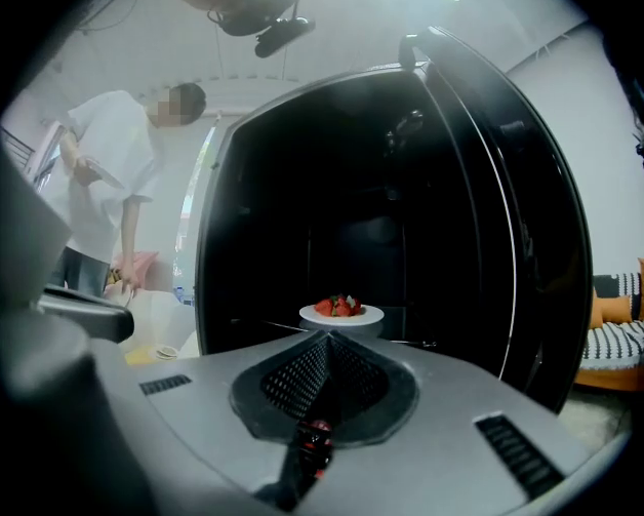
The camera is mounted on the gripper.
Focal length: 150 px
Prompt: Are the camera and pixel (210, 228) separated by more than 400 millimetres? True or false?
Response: false

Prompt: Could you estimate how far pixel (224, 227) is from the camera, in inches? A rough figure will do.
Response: 9 inches or so.

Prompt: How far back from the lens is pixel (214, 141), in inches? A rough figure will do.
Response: Pixel (214, 141) sits about 50 inches away.

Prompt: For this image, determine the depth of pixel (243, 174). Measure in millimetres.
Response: Approximately 255 millimetres.

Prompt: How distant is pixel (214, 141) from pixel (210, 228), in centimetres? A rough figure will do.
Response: Estimated: 193 centimetres.

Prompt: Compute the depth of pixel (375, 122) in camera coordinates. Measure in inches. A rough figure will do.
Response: It's about 7 inches away.

